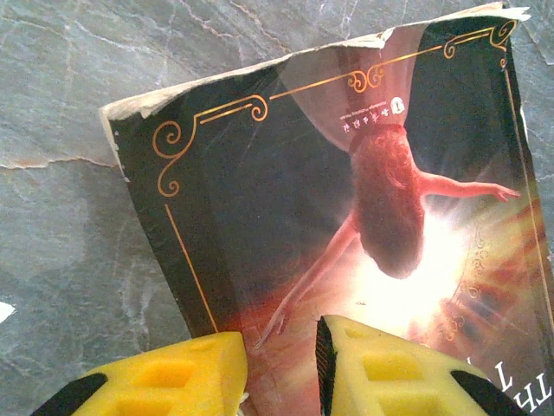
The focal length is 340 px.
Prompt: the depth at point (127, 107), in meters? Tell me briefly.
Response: In this image, the depth of point (127, 107) is roughly 0.076 m.

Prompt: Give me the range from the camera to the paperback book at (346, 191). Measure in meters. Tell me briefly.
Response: Along the camera's viewing axis, the paperback book at (346, 191) is 0.100 m out.

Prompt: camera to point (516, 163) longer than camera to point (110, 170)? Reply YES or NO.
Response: YES.

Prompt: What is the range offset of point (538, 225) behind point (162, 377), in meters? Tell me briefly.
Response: The additional distance from the camera to point (538, 225), beyond point (162, 377), is 0.069 m.

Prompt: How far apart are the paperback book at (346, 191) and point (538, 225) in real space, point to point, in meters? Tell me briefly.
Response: Measured point to point, the paperback book at (346, 191) and point (538, 225) are 0.097 m apart.

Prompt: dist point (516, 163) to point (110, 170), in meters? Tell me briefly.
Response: The distance separating point (516, 163) and point (110, 170) is roughly 0.144 m.

